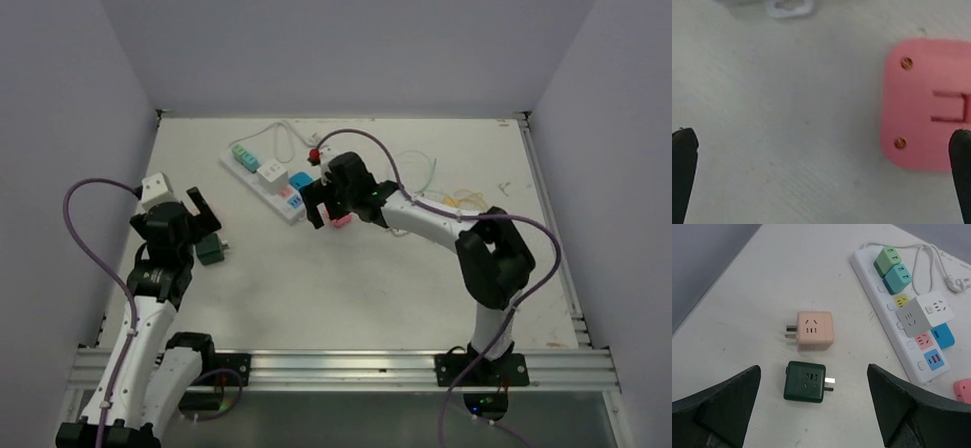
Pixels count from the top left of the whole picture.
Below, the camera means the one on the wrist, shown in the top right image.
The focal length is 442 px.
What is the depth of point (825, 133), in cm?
23.8
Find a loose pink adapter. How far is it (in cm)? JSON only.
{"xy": [943, 105], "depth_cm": 21.3}
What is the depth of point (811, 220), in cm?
24.1
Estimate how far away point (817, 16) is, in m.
0.235
